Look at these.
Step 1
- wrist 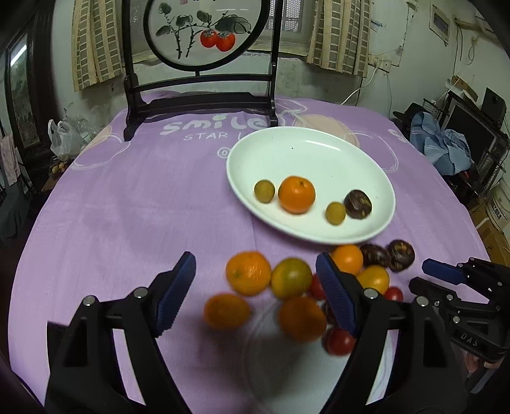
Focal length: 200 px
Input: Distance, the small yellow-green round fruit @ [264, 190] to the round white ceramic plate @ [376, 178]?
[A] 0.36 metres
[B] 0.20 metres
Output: B
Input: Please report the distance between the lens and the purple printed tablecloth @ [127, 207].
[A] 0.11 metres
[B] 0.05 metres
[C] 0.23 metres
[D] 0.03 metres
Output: C
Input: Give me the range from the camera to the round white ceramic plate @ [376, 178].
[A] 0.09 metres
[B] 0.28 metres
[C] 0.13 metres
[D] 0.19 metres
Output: B
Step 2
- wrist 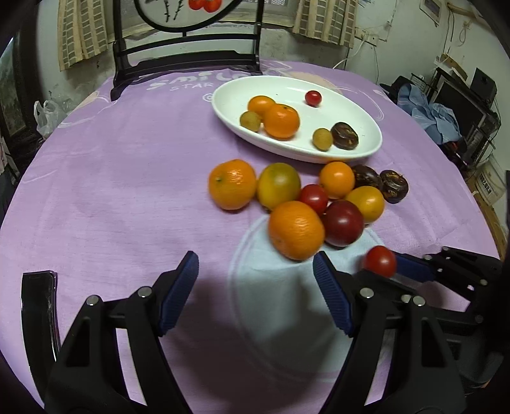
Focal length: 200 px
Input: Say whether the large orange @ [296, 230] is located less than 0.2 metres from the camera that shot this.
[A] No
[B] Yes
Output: B
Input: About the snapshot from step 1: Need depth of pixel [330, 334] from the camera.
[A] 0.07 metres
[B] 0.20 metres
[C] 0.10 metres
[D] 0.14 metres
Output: D
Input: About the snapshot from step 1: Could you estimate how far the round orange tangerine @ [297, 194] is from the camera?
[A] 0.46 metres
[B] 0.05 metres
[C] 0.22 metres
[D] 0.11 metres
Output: C
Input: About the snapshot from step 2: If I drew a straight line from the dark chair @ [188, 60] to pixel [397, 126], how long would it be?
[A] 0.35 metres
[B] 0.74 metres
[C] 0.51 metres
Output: C
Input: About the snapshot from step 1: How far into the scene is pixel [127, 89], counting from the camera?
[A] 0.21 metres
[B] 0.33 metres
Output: B
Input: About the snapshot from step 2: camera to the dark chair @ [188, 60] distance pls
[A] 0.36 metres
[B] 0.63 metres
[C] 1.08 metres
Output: A
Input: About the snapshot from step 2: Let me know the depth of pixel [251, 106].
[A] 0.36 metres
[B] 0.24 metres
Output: B
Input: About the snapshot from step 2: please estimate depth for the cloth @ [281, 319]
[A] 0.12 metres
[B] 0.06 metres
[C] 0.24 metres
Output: A
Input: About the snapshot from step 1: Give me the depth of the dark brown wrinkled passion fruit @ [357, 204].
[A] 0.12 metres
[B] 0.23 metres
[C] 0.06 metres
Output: B
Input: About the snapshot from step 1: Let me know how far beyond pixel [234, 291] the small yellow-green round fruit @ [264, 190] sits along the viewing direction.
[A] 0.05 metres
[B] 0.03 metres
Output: A
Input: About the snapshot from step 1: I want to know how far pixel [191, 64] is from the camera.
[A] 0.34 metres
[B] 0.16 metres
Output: A
